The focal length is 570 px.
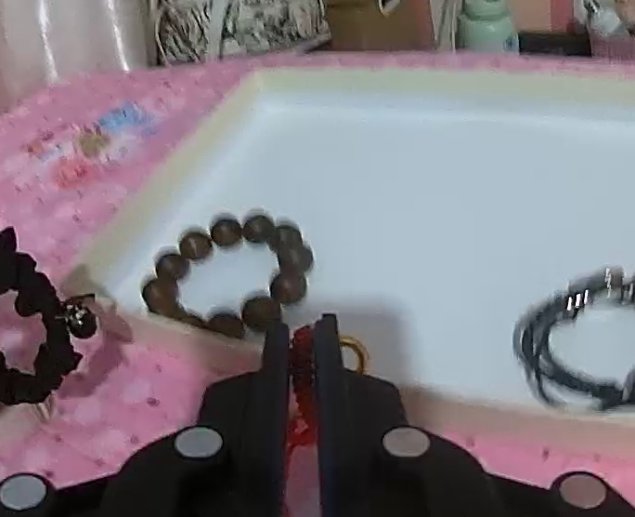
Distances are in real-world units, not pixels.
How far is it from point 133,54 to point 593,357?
0.642m

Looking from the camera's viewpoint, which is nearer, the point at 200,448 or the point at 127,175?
the point at 200,448

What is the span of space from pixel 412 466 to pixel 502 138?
31.0 cm

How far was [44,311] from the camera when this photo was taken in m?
0.208

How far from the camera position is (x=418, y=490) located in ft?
0.245

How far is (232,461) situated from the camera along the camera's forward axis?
82 mm

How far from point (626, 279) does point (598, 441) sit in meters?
0.083

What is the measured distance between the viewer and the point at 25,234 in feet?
1.263

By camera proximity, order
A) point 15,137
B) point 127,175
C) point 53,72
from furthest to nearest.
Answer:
1. point 53,72
2. point 15,137
3. point 127,175

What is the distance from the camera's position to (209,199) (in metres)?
0.371

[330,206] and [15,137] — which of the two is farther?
[15,137]

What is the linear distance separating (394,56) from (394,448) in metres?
0.427

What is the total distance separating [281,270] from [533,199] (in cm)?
14.5

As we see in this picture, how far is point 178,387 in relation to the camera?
26.8 centimetres

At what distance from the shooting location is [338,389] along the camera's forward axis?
9.8 cm

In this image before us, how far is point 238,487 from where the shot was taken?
7.7cm

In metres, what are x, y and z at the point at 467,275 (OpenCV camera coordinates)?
(0.074, 0.009, 0.277)

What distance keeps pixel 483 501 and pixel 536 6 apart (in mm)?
1078

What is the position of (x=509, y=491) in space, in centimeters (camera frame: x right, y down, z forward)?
(2.7, 3.4, 7.4)

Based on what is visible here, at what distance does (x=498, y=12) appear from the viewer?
921mm

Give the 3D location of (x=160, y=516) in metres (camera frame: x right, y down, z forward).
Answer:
(-0.020, 0.034, 0.066)

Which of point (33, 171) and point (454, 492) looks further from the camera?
point (33, 171)

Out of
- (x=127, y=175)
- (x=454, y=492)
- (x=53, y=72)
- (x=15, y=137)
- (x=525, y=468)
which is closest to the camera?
(x=454, y=492)
